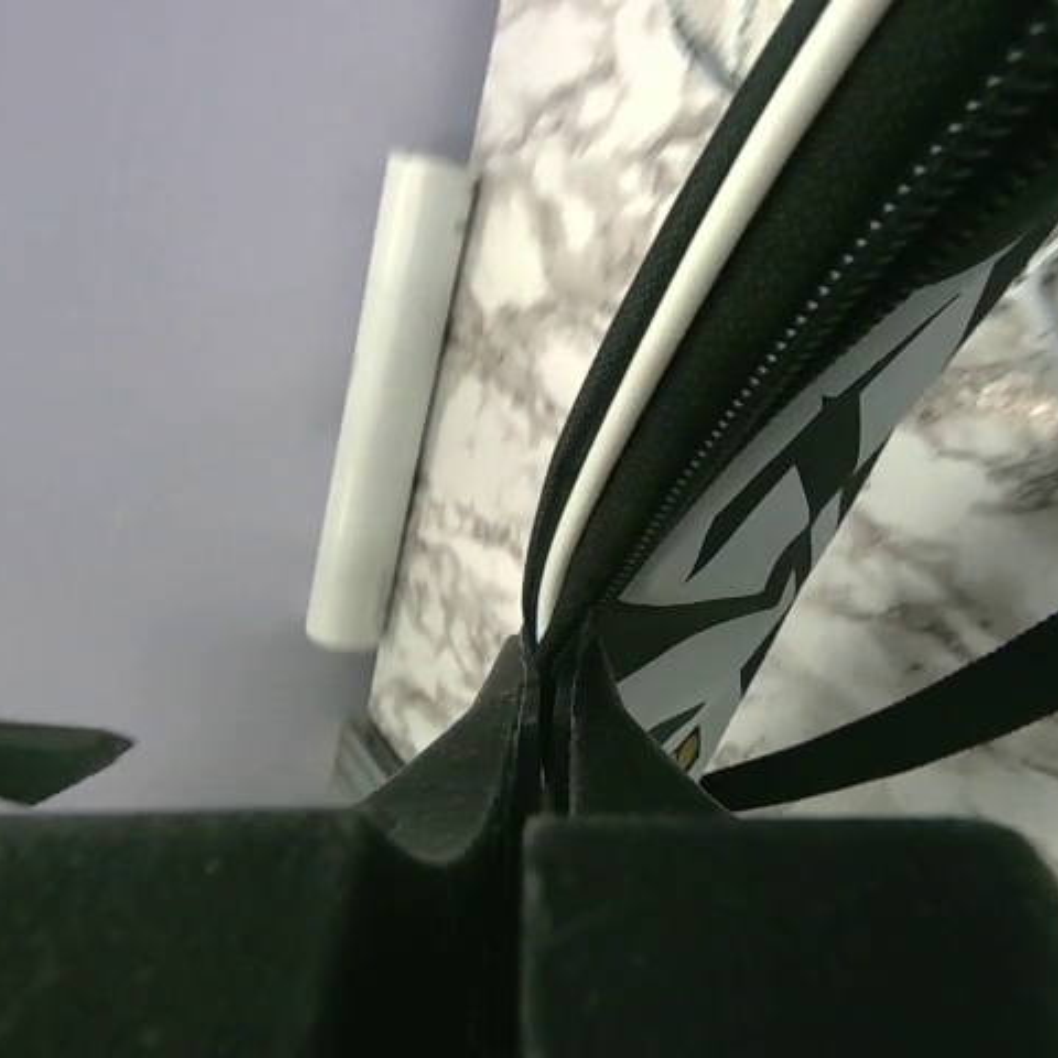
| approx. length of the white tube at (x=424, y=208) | 15.4 inches |
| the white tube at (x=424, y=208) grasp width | 2.5 inches |
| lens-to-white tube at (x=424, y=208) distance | 24.6 inches |
